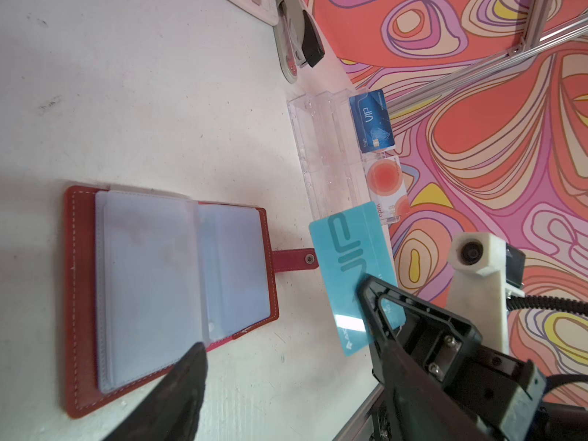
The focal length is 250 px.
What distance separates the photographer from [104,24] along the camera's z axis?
161mm

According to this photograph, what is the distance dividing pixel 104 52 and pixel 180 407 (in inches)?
7.74

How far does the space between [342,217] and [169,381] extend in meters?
0.126

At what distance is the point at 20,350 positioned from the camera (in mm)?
107

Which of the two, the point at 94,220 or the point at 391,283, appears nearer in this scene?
the point at 94,220

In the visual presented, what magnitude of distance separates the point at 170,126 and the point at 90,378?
15.5cm

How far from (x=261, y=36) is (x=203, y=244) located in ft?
0.952

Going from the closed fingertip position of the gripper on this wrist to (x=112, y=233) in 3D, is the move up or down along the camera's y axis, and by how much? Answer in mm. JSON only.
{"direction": "up", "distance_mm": 43}

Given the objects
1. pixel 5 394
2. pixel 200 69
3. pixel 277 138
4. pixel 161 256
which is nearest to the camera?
pixel 5 394

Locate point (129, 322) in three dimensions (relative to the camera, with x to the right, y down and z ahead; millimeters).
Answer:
(-90, 52, 135)

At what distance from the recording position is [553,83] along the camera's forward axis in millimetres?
645

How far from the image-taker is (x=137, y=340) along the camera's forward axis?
13.7 centimetres

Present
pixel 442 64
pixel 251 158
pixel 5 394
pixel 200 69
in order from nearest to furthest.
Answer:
pixel 5 394 < pixel 200 69 < pixel 251 158 < pixel 442 64

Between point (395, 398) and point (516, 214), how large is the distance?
0.779 meters

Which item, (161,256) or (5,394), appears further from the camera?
(161,256)

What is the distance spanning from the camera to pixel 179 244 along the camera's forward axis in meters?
0.166

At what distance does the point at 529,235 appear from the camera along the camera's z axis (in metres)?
0.621

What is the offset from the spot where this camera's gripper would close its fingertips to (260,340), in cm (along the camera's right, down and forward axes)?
(-3.1, 5.3, 13.2)

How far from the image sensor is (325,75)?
1.720ft

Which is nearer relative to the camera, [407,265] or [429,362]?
[429,362]

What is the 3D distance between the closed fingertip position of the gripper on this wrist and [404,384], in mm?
39

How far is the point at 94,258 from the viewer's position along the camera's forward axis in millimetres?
129

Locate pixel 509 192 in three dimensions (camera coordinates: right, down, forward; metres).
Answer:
(0.580, -0.072, 0.658)

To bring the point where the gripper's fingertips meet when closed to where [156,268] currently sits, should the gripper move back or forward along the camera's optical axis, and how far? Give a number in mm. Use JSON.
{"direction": "forward", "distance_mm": 57}

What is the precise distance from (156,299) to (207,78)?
0.189 metres

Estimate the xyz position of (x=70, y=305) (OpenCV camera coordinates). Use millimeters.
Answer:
(-109, 39, 120)

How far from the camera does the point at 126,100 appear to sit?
165 mm
